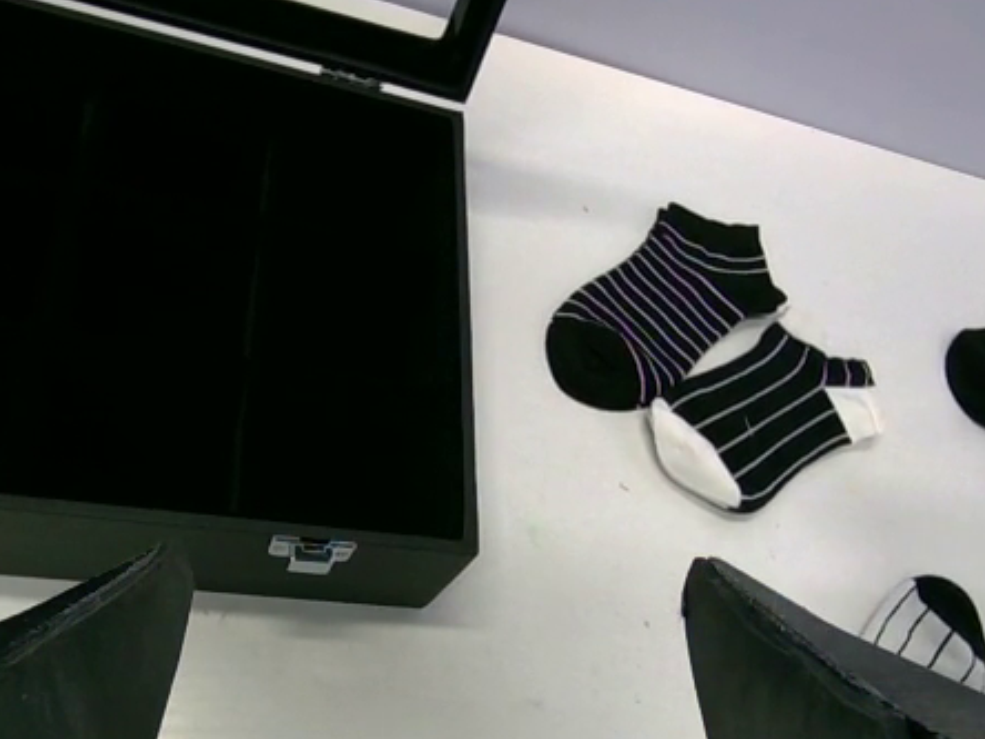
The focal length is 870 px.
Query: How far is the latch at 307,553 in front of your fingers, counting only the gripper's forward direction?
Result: 0.102 meters.
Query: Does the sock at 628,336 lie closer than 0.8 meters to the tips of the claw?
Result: Yes.
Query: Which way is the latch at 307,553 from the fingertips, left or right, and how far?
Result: Left 0.057 meters.
